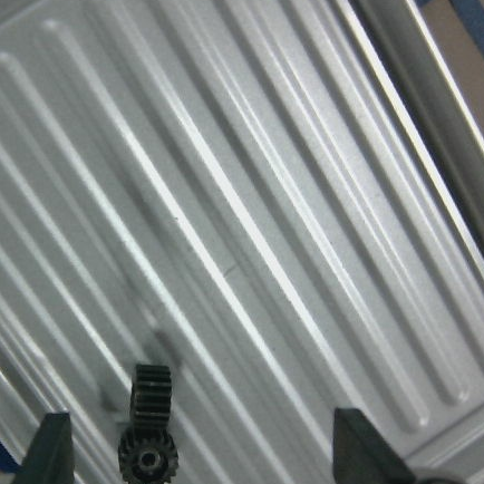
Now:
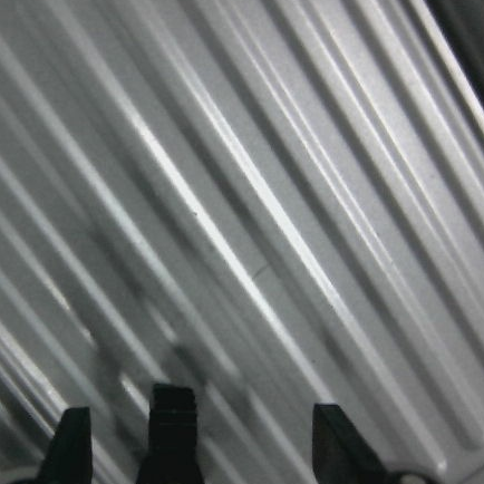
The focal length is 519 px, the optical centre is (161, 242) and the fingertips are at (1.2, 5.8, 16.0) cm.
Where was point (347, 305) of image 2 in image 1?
[303, 301]
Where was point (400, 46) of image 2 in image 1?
[352, 85]
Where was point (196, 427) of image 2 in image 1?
[170, 402]
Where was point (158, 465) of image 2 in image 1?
[137, 434]
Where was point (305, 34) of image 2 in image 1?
[273, 72]
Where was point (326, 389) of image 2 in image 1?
[283, 374]
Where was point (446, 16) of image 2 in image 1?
[391, 62]
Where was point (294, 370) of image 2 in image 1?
[257, 356]
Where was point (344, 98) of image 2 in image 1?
[304, 127]
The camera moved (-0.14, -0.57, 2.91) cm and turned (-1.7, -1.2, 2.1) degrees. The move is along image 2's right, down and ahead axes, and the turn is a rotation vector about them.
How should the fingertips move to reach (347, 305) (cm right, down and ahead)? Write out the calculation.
Match in image 1: (303, 301)
Lens distortion: small
Corrected for the turn = (303, 301) rotated by (1.7, 1.2, -2.1) degrees = (316, 280)
Disparity in x = 316 - 347 = -31 px
Pixels from centre = 316 - 161 = 155 px
Depth = (focal length * move right - pixels from centre * move ahead) / disparity = (519 * (-0.14) - 155 * 2.91) / (-31) = (-72.66 - 451.05) / (-31) = -523.71 / (-31) = 16.9 cm
Right of the camera = (x - centre x) * depth / focal length = (347 - 161) * 16.9 / 519 = 6.1 cm
Down from the camera = (y - centre y) * depth / focal length = (305 - 242) * 16.9 / 519 = 2.1 cm
From the fingertips = (right, down, depth) - fingertips = (6.1, 2.1, 16.9) - (1.2, 5.8, 16.0) = (4.9, -3.7, 0.9) cm
Between the fingers? no
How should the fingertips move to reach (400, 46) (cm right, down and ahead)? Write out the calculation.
Match in image 1: (352, 85)
Lens distortion: small
Corrected for the turn = (352, 85) rotated by (1.7, 1.2, -2.1) degrees = (360, 59)
Disparity in x = 360 - 400 = -40 px
Pixels from centre = 360 - 161 = 199 px
Depth = (focal length * move right - pixels from centre * move ahead) / disparity = (519 * (-0.14) - 199 * 2.91) / (-40) = (-72.66 - 579.09) / (-40) = -651.75 / (-40) = 16.3 cm
Right of the camera = (x - centre x) * depth / focal length = (400 - 161) * 16.3 / 519 = 7.5 cm
Down from the camera = (y - centre y) * depth / focal length = (46 - 242) * 16.3 / 519 = -6.2 cm
From the fingertips = (right, down, depth) - fingertips = (7.5, -6.2, 16.3) - (1.2, 5.8, 16.0) = (6.3, -12.0, 0.3) cm
Between the fingers? no
